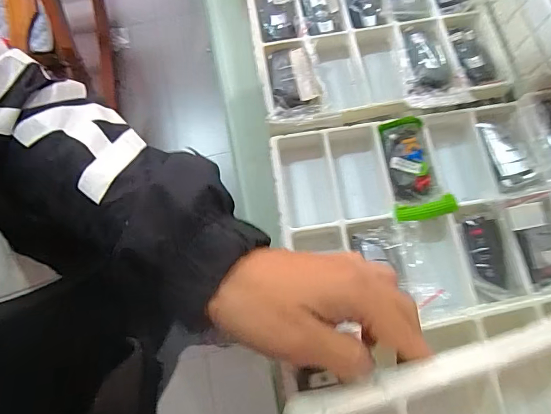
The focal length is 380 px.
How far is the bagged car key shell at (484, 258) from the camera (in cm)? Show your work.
Edges: (476, 215), (497, 300)
True size ≈ 7.3 cm
Size in the image = √((497 - 476)² + (300 - 215)²) = 88 px
Depth = focal length · true size / size in the image = 380 · 7.3 / 88 = 31.5 cm
